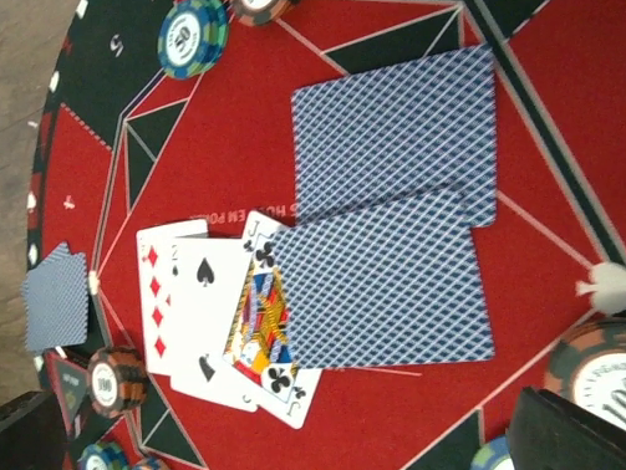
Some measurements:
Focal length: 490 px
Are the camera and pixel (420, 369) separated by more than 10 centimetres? yep
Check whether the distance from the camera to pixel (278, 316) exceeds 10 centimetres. yep
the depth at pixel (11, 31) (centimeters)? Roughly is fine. about 39 centimetres
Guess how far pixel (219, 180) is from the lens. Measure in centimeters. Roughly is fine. about 25 centimetres
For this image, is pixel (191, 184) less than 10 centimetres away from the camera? nope
